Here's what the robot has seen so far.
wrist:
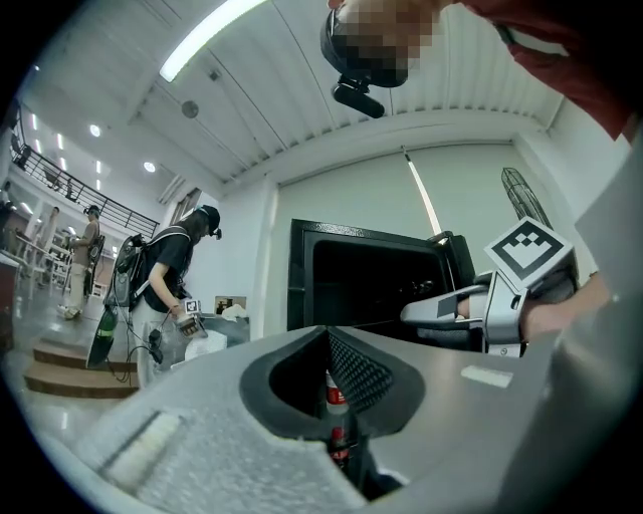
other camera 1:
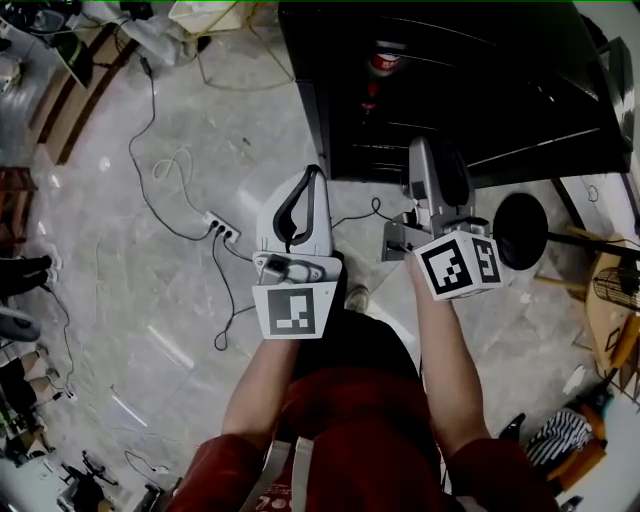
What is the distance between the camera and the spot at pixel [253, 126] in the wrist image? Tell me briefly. Its depth is about 1.45 m.
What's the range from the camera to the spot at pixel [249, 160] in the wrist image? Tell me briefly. About 1.94 m.
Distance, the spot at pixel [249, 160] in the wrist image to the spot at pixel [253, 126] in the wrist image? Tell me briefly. approx 0.57 m
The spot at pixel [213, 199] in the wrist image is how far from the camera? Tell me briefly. The camera is 2.52 m from the spot at pixel [213, 199] in the wrist image.
